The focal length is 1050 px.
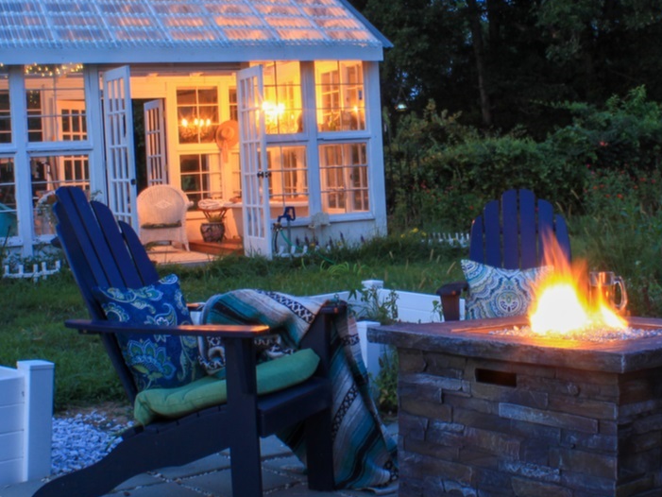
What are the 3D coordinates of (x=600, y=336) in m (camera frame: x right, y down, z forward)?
(0.74, 0.24, 2.85)

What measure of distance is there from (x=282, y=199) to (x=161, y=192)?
4.71 ft

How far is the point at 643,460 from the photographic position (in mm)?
2642

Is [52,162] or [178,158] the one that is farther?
[178,158]

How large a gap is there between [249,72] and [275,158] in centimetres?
107

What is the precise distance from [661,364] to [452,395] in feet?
2.13

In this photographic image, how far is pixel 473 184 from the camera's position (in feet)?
40.4

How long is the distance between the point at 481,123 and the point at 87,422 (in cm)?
1513

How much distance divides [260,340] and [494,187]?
28.3ft

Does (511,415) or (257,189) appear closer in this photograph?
(511,415)

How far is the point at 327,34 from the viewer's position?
424 inches

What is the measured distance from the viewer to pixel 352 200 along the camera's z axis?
1096 centimetres

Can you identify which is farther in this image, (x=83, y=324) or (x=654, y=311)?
(x=654, y=311)

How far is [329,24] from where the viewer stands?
36.2 feet

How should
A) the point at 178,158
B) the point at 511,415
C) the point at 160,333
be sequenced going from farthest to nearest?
the point at 178,158 > the point at 160,333 > the point at 511,415

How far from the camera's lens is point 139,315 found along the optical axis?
3.85m

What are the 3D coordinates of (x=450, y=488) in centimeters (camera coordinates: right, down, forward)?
(34, 69, 300)

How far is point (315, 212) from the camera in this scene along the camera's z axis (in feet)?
35.1

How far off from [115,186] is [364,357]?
5.97 metres

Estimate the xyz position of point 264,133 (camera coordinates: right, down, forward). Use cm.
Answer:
(-64, -111, 1019)

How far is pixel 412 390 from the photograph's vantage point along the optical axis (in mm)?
3123

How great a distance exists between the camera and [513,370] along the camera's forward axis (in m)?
2.83

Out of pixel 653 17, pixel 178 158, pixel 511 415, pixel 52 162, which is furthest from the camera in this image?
pixel 653 17
